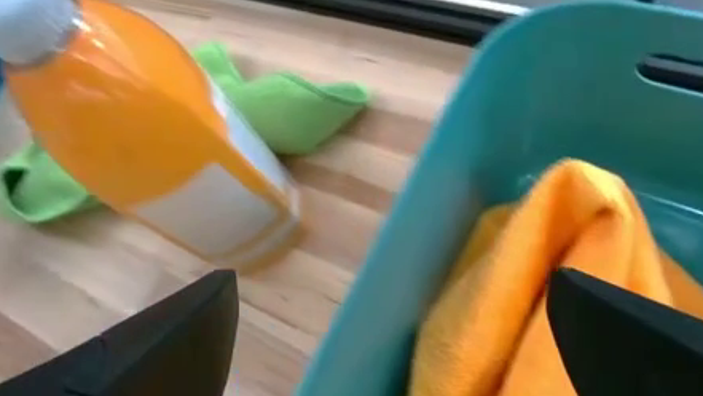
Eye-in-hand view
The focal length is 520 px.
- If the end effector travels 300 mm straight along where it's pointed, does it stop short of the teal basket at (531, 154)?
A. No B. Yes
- A. No
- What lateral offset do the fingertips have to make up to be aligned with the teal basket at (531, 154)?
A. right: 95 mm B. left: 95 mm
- A. right: 95 mm
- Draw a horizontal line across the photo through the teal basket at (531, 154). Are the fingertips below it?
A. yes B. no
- A. yes
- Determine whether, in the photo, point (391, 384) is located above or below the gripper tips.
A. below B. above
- A. below
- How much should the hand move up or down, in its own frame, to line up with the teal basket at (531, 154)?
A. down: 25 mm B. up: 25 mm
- A. down: 25 mm
